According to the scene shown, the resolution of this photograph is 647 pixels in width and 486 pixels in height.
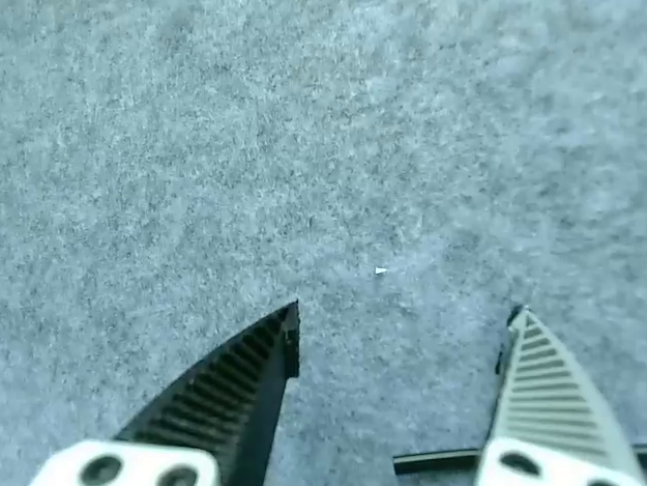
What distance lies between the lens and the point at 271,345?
4.37 inches

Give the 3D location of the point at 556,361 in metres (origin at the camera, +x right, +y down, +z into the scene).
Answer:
(0.048, 0.024, 0.096)

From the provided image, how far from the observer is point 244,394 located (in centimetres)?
9.5

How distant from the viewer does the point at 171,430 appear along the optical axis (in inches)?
3.34

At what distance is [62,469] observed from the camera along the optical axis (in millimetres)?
70

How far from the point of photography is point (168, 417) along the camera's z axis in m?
0.088

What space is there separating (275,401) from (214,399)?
2.0cm

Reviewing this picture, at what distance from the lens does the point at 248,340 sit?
0.365 ft

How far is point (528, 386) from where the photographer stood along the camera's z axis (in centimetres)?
9.3

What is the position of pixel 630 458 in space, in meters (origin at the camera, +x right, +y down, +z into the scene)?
(0.049, 0.034, 0.074)

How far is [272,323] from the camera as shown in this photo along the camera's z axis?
120 millimetres

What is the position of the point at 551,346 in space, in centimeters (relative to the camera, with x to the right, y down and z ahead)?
(4.9, 2.2, 10.1)

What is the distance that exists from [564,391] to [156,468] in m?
0.073

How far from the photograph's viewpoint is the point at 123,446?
2.96 inches
